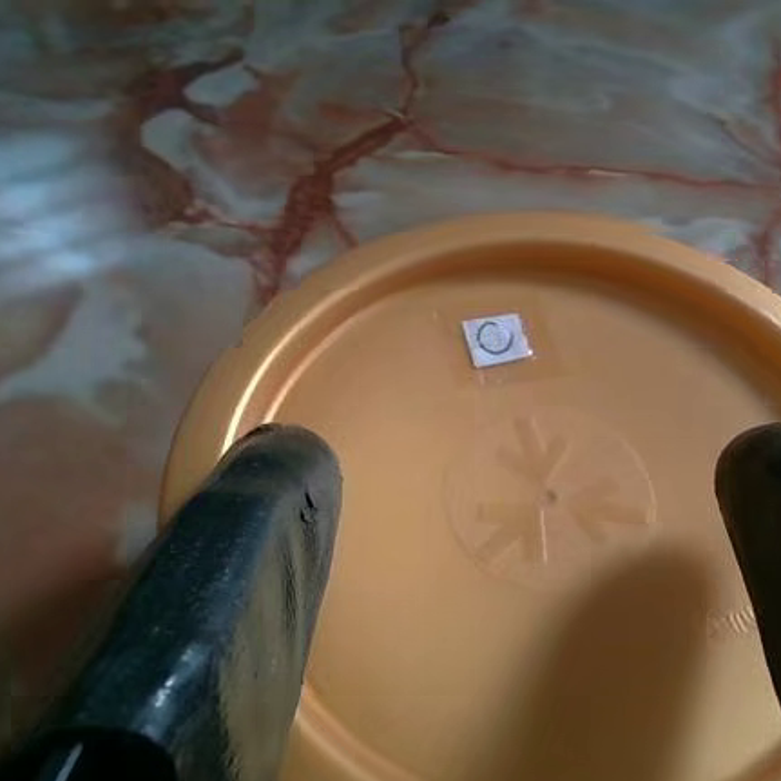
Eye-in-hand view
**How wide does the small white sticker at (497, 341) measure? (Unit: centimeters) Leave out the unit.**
1.2

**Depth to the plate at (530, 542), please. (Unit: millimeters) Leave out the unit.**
119

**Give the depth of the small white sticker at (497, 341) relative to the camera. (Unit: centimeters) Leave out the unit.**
14.2

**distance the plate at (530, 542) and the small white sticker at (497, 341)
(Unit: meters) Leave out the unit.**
0.043

